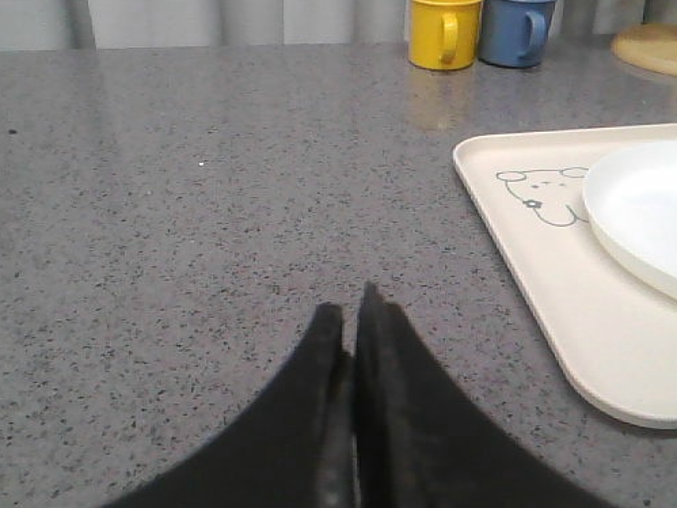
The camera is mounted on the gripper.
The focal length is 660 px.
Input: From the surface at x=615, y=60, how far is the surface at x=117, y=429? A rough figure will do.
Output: Around 61 centimeters.
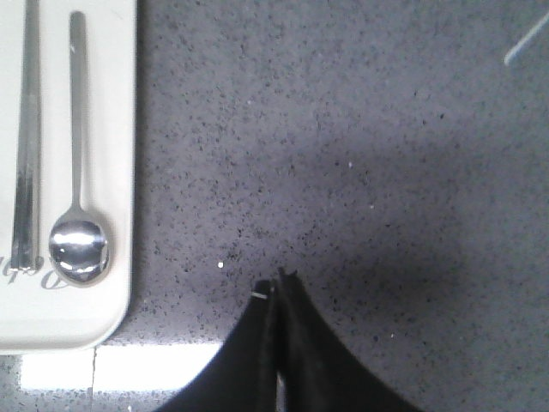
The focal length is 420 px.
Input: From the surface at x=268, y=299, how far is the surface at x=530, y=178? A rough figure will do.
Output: Around 26 centimeters.
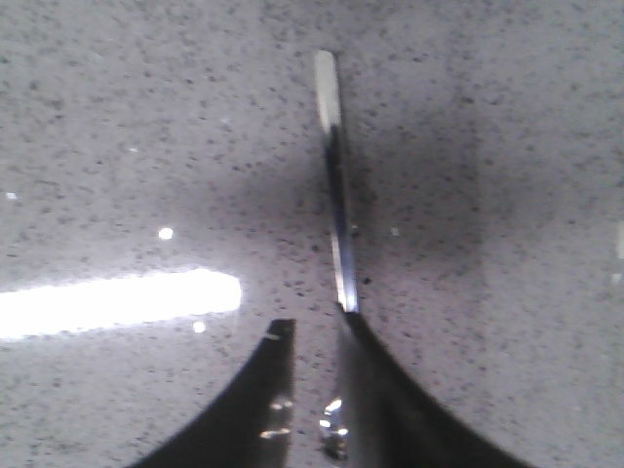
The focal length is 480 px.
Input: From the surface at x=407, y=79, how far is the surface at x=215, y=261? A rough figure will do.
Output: Around 11 centimeters.
